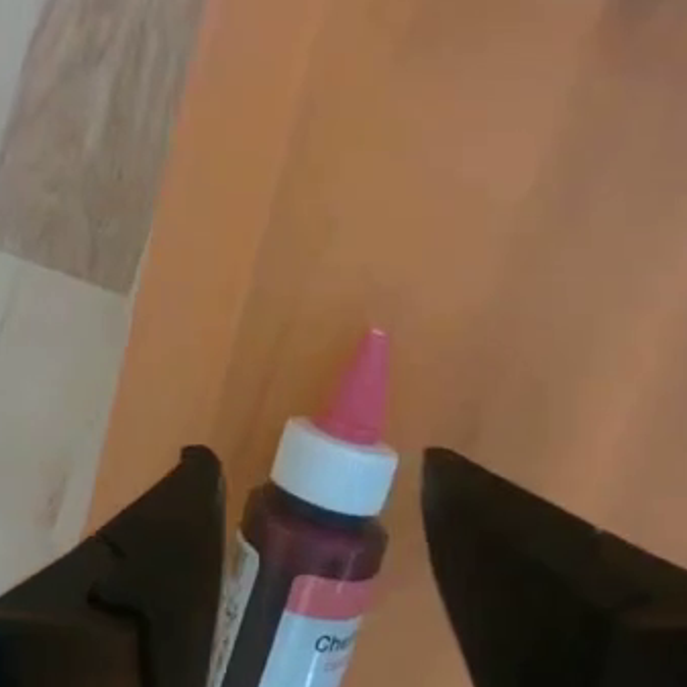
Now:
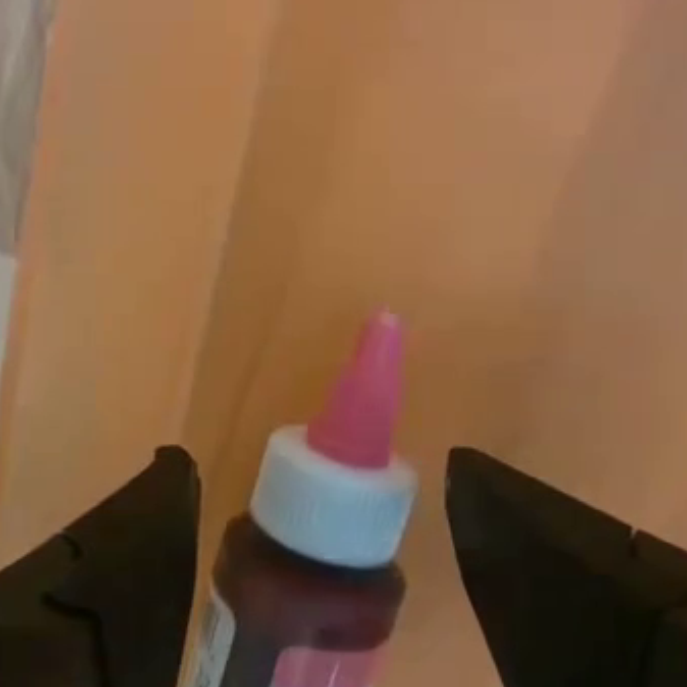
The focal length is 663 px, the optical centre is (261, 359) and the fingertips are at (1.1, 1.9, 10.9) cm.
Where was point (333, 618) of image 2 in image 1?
[335, 554]
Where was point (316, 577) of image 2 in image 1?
[323, 524]
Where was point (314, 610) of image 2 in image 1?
[321, 548]
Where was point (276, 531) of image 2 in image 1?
[293, 489]
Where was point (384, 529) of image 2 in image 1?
[374, 489]
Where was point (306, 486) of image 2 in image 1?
[316, 455]
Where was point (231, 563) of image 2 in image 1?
[255, 517]
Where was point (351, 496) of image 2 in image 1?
[349, 464]
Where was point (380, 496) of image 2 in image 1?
[370, 464]
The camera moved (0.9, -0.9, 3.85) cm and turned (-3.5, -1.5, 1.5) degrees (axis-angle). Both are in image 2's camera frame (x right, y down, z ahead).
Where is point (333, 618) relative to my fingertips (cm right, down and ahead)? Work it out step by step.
Match in image 1: (335, 554)
Lens distortion: small
Without the rotation = (335, 554) rotated by (3.5, 1.5, -1.5) degrees = (356, 509)
Shift in y = 509 - 618 = -109 px
Pixels from centre = 509 - 359 = 150 px
Depth = (focal length * move down - pixels from centre * move ahead) / shift = (663 * (-0.9) - 150 * 3.85) / (-109) = (-596.7 - 577.5) / (-109) = -1174.2 / (-109) = 10.8 cm
Right of the camera = (x - centre x) * depth / focal length = (333 - 261) * 10.8 / 663 = 1.2 cm
Down from the camera = (y - centre y) * depth / focal length = (618 - 359) * 10.8 / 663 = 4.2 cm
Offset = (right, down, depth) - fingertips = (1.2, 4.2, 10.8) - (1.1, 1.9, 10.9) = (0.1, 2.3, -0.1) cm
If I closed now, would that point be between the fingertips? no
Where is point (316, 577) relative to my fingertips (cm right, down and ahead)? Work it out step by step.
Match in image 1: (323, 524)
Lens distortion: small
Without the rotation = (323, 524) rotated by (3.5, 1.5, -1.5) degrees = (343, 480)
Shift in y = 480 - 577 = -97 px
Pixels from centre = 480 - 359 = 121 px
Depth = (focal length * move down - pixels from centre * move ahead) / shift = (663 * (-0.9) - 121 * 3.85) / (-97) = (-596.7 - 465.85) / (-97) = -1062.55 / (-97) = 11.0 cm
Right of the camera = (x - centre x) * depth / focal length = (316 - 261) * 11.0 / 663 = 0.9 cm
Down from the camera = (y - centre y) * depth / focal length = (577 - 359) * 11.0 / 663 = 3.6 cm
Offset = (right, down, depth) - fingertips = (0.9, 3.6, 11.0) - (1.1, 1.9, 10.9) = (-0.2, 1.7, 0.1) cm
If I closed now, would that point be between the fingertips? maybe
